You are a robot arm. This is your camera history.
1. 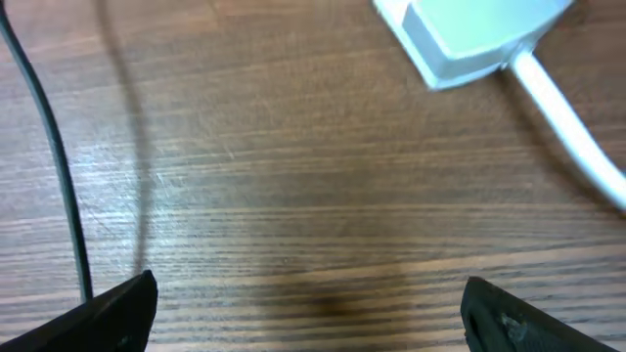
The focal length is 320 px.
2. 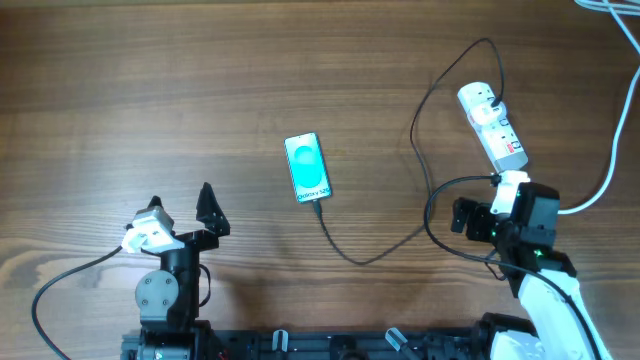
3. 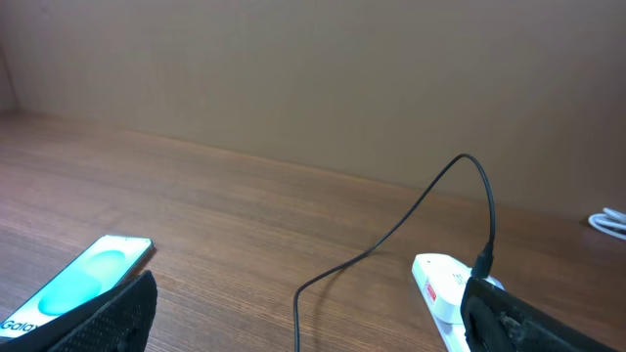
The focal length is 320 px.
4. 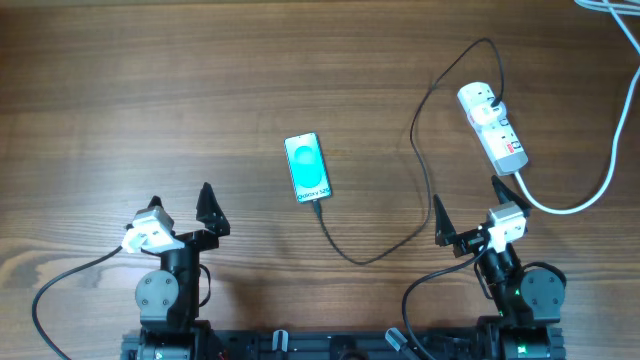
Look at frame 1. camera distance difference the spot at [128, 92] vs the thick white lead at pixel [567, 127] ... 4 cm
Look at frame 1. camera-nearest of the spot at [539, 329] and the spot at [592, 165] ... The spot at [539, 329]
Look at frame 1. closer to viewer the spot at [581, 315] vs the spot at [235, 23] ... The spot at [581, 315]
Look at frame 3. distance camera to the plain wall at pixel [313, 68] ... 59 cm
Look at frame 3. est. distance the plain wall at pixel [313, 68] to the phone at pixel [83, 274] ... 47 cm
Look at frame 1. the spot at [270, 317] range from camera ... 13 cm
